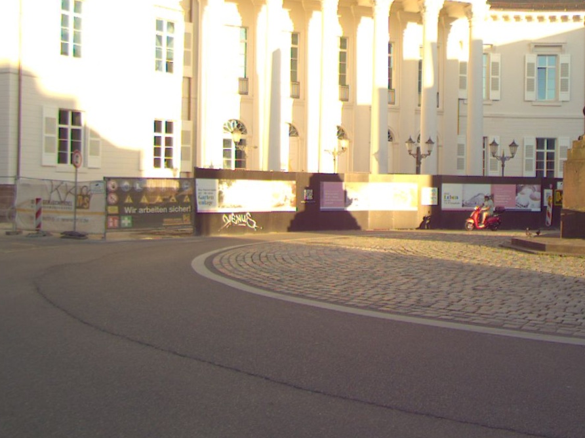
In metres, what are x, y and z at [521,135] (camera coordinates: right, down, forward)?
(14.83, -5.19, 40.33)

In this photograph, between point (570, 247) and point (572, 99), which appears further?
point (572, 99)

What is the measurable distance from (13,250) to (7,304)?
9.72 m

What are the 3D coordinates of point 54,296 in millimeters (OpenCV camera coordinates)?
(-3094, 964, 9038)

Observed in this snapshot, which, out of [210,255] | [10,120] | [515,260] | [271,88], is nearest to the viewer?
[515,260]

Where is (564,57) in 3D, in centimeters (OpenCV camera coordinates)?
(1764, -1006, 3968)

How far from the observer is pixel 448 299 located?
8106 mm

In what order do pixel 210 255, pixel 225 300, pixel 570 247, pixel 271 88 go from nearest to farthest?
pixel 225 300 → pixel 570 247 → pixel 210 255 → pixel 271 88

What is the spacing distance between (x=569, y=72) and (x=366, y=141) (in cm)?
1426

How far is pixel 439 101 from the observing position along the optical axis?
39.5 metres

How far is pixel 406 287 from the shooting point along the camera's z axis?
9.15 meters

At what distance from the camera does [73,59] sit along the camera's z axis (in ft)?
107

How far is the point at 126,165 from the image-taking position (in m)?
35.0

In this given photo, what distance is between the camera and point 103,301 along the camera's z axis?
8.52m

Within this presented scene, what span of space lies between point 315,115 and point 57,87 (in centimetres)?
1359

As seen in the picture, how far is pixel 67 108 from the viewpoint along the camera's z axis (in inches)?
1301

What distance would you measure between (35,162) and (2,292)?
23.9 metres

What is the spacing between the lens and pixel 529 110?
40314mm

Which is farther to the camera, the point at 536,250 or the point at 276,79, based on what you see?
the point at 276,79

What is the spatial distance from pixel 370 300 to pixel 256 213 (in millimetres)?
19343

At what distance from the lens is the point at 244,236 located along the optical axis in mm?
21767

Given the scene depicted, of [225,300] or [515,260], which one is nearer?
[225,300]

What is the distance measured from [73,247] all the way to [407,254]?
370 inches
